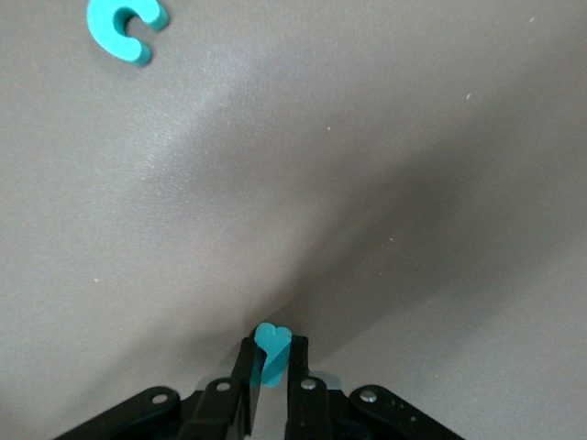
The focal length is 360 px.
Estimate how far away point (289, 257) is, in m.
0.15
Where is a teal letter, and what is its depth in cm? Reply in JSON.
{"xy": [272, 356], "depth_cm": 15.2}
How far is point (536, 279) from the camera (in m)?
0.16
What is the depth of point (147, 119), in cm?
13.6
